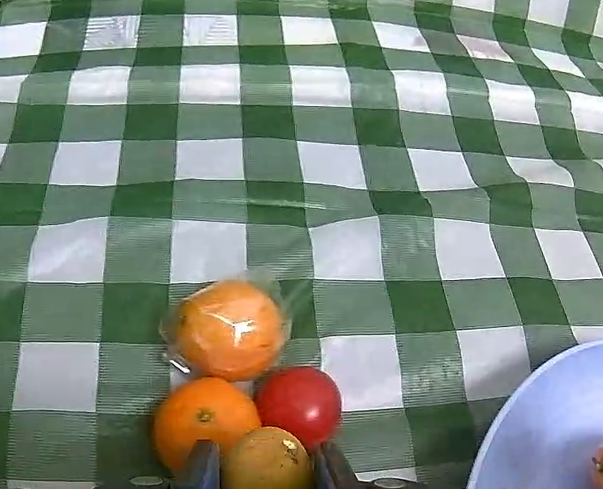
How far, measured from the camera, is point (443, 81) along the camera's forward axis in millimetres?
351

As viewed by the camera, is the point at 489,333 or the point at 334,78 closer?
the point at 489,333

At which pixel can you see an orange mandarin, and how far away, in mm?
[203,422], 192 mm

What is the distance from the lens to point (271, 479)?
5.03 inches

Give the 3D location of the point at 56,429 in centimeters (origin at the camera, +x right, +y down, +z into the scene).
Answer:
(-9.1, 6.8, 20.3)

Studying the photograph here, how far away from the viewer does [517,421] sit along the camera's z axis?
0.700 ft

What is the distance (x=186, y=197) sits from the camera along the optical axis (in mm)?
276

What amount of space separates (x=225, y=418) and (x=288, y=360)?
0.048 m

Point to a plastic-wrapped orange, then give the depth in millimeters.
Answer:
[233,330], 210 millimeters

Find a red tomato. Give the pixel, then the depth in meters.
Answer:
(300,406), 0.208 meters

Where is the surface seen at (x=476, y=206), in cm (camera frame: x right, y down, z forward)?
(8.9, -2.0, 29.8)

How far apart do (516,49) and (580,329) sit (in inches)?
8.93

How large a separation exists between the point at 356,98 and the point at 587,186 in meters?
0.144

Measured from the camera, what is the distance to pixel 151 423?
8.40 inches

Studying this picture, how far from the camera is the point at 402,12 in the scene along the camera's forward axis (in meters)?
0.396

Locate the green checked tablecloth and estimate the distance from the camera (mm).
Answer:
(288, 134), 314 mm

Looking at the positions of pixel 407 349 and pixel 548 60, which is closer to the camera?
pixel 407 349

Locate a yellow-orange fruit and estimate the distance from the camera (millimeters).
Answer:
(269, 478), 128 millimeters

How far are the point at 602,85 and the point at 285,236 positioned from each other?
28.0 cm

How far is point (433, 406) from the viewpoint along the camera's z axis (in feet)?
0.772

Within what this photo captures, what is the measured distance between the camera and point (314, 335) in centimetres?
24.5

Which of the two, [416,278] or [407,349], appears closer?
[407,349]
